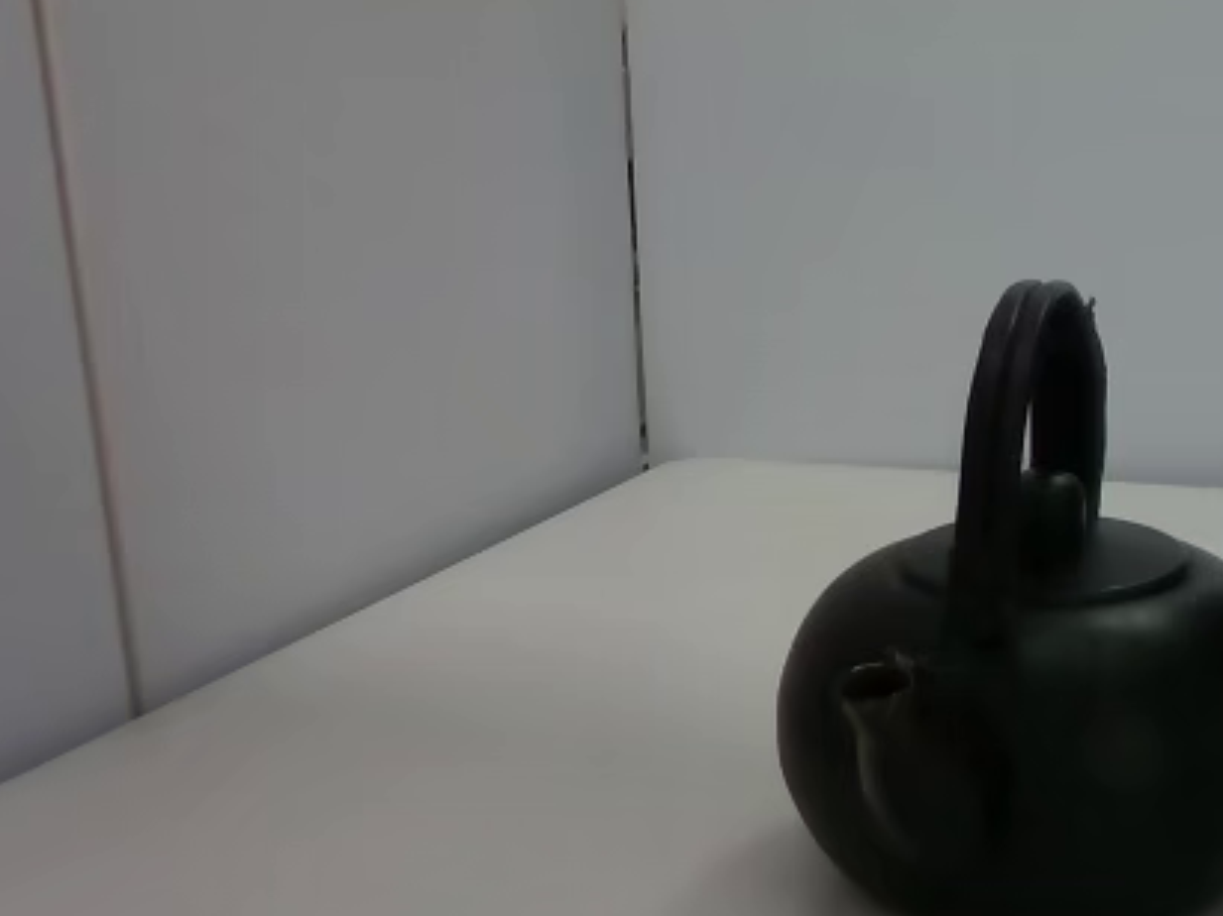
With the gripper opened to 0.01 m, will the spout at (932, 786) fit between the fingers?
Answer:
no
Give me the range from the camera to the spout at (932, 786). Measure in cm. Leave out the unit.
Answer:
40.5
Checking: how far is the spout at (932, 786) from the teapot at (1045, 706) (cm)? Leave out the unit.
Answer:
3.2
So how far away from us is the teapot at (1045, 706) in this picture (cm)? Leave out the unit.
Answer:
41.0
